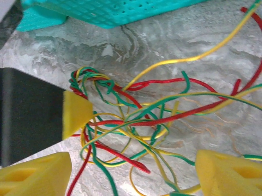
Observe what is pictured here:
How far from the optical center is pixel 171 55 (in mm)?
166

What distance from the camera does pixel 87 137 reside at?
7.41 inches

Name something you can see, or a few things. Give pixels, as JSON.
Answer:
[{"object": "cables", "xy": [163, 120]}]

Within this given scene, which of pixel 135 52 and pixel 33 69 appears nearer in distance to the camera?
pixel 135 52

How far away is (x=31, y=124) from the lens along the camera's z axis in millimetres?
97

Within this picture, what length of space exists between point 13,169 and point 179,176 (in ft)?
0.401

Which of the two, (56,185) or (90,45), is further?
(90,45)

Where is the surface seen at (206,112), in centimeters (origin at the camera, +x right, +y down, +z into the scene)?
(6.5, 1.2, 13.6)

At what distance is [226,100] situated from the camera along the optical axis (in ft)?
0.428

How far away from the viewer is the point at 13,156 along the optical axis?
0.298 ft

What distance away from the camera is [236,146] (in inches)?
4.77

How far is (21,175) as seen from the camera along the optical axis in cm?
7.3

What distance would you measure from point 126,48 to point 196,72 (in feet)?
0.312

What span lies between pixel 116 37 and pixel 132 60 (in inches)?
1.91

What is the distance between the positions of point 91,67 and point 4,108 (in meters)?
0.153

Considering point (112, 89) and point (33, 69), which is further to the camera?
point (33, 69)

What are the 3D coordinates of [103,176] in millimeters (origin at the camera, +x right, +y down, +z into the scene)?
(-32, 90, 183)

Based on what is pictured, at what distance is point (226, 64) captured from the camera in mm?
136
